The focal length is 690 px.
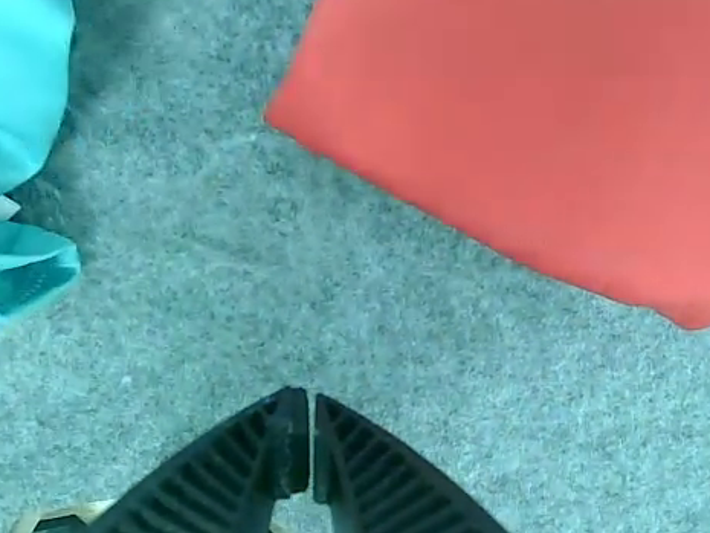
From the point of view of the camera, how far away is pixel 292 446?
12.4 cm

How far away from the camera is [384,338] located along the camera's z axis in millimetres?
241

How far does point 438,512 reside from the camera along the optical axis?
98mm

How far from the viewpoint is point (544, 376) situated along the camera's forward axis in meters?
0.25

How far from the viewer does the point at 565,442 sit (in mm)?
256

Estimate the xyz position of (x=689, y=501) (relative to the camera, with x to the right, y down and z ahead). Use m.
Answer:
(0.131, 0.092, 0.266)

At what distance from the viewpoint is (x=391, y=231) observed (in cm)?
23.3

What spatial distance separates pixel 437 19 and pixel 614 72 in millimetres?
49

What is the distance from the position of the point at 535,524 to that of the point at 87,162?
0.21 meters

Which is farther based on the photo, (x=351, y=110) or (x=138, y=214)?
(x=138, y=214)

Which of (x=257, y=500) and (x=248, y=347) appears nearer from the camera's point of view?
(x=257, y=500)

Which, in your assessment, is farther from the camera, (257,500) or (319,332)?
(319,332)

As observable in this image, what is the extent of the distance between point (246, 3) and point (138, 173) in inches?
2.47

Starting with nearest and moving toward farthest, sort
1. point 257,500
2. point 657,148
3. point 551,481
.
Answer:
point 257,500 → point 657,148 → point 551,481

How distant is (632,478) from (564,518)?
0.03m

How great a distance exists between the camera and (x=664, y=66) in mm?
184

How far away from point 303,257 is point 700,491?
180 mm

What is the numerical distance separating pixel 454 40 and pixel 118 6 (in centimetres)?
10.4

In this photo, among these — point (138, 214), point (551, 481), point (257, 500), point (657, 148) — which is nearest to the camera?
point (257, 500)

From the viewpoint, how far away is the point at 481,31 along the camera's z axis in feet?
0.59

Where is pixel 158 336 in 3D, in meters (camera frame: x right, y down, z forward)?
(-0.067, 0.024, 0.235)

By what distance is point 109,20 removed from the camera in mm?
213

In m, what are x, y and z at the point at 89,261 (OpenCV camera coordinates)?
(-0.087, -0.001, 0.228)
